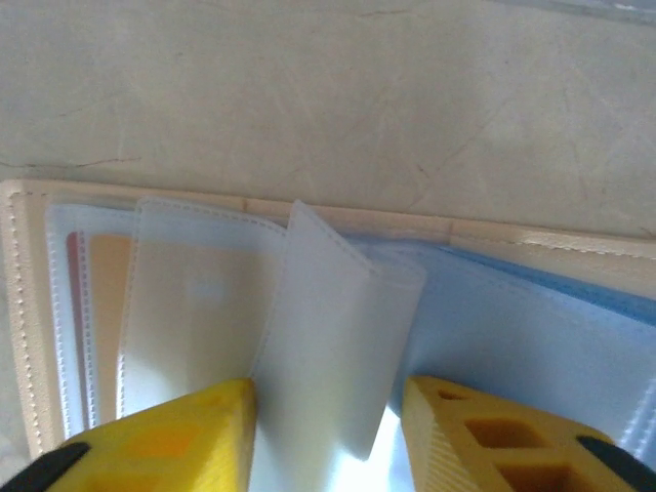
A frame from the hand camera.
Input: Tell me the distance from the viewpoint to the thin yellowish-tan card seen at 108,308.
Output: 10.1cm
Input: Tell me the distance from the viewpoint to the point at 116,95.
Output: 8.8cm
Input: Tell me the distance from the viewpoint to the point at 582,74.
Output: 7.4cm
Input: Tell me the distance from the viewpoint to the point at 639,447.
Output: 8.1cm
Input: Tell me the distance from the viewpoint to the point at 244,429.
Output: 8.1cm
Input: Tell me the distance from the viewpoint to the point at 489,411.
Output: 7.2cm
